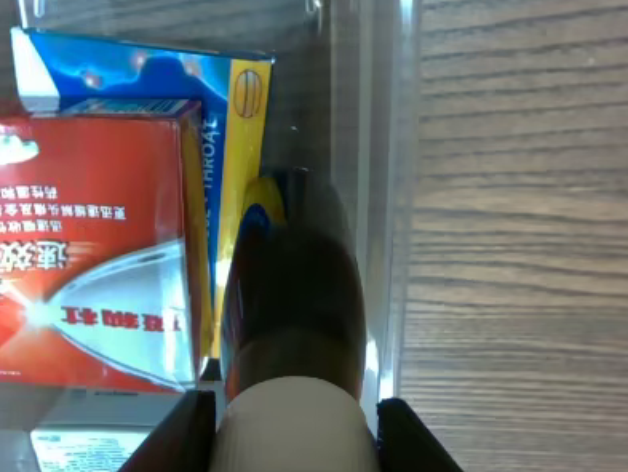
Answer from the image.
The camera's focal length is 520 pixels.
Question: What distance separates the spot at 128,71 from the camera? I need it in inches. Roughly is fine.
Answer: About 6 inches

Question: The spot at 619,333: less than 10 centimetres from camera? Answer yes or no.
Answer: No

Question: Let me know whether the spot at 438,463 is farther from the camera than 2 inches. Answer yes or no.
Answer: Yes

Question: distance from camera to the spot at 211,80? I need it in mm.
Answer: About 157 millimetres

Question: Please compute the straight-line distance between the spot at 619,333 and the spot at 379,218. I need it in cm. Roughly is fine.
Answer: About 13 centimetres

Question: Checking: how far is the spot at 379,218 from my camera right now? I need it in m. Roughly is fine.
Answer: About 0.19 metres

